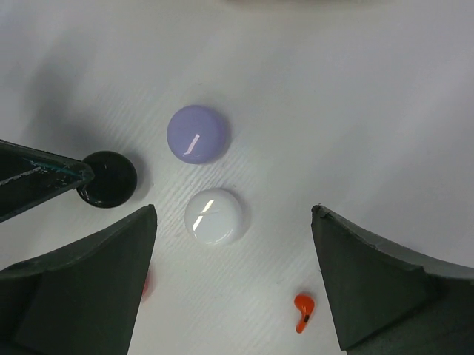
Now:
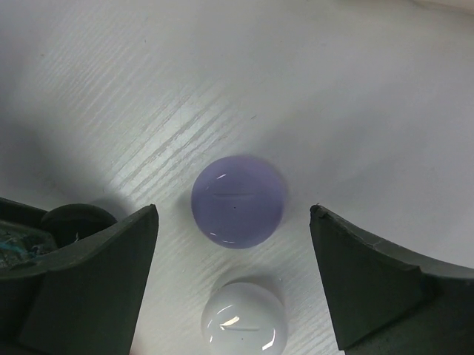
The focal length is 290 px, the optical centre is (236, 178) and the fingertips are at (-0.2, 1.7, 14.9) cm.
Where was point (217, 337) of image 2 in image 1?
[196, 225]
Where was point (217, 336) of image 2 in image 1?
[195, 223]
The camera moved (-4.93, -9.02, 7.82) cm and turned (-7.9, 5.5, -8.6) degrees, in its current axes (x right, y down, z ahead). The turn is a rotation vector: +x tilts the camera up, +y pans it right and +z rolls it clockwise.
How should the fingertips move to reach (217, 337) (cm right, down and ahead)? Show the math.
Same point in image 1: (196, 225)
Lens distortion: small
Without the rotation = (196, 225) rotated by (7.9, -5.5, 8.6) degrees = (164, 177)
Disparity in y = 177 - 337 = -160 px
Pixels from centre = 177 - 178 = -1 px
Depth = (focal length * move down - pixels from centre * move ahead) / disparity = (290 * (-9.02) - (-1) * 7.82) / (-160) = (-2615.8 - (-7.82)) / (-160) = -2607.98 / (-160) = 16.3 cm
Right of the camera ≈ -1.1 cm
Down from the camera ≈ 9.1 cm
From the fingertips = (right, down, depth) - fingertips = (-1.1, 9.1, 16.3) - (-0.2, 1.7, 14.9) = (-0.9, 7.4, 1.4) cm
Between the fingers? no
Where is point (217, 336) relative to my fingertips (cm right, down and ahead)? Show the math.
Same point in image 1: (195, 223)
Lens distortion: small
Without the rotation = (195, 223) rotated by (7.9, -5.5, 8.6) degrees = (163, 174)
Disparity in y = 174 - 336 = -162 px
Pixels from centre = 174 - 178 = -4 px
Depth = (focal length * move down - pixels from centre * move ahead) / disparity = (290 * (-9.02) - (-4) * 7.82) / (-162) = (-2615.8 - (-31.28)) / (-162) = -2584.52 / (-162) = 16.0 cm
Right of the camera = (x - centre x) * depth / focal length = (217 - 236) * 16.0 / 290 = -1.0 cm
Down from the camera = (y - centre y) * depth / focal length = (336 - 178) * 16.0 / 290 = 8.7 cm
From the fingertips = (right, down, depth) - fingertips = (-1.0, 8.7, 16.0) - (-0.2, 1.7, 14.9) = (-0.8, 7.0, 1.1) cm
Between the fingers? no
